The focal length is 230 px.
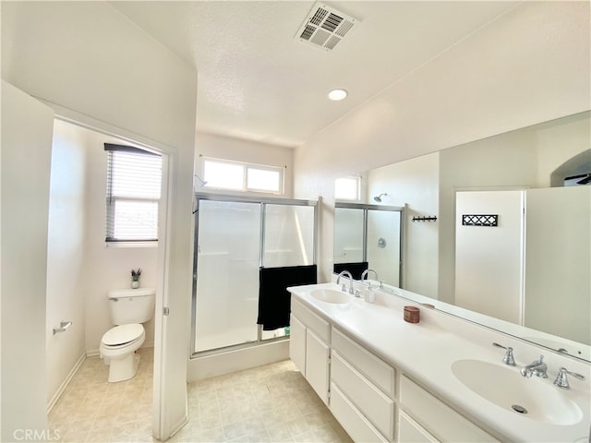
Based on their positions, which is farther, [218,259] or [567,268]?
[218,259]

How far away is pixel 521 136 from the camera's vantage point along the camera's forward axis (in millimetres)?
1208

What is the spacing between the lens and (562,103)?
105 centimetres

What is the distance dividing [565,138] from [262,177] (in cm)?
285

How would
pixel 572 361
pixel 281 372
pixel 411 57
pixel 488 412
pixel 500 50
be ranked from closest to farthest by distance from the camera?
1. pixel 488 412
2. pixel 572 361
3. pixel 500 50
4. pixel 411 57
5. pixel 281 372

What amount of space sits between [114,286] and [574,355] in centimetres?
364

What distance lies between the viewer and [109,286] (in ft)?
8.54

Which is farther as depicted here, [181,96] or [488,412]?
[181,96]

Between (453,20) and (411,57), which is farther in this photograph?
(411,57)

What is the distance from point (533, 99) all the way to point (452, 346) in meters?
1.32

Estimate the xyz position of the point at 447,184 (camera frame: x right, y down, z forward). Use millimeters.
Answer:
(1039, -256, 1576)

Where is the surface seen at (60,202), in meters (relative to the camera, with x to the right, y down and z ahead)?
(-2.05, -0.17, 2.01)

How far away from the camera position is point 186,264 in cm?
174

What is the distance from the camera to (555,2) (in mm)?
1021

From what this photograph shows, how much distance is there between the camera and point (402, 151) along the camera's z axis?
1.82 metres

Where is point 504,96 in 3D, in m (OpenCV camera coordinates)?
(1.11, -0.66, 1.22)

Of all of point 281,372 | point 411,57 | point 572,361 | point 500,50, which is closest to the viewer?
point 572,361

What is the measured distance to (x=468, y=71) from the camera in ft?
4.42

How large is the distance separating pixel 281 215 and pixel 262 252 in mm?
500

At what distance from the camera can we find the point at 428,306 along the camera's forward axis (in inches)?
61.8

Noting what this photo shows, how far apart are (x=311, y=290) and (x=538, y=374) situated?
1.57 m

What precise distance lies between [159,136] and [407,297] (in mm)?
2117

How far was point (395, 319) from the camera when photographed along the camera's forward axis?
63.4 inches
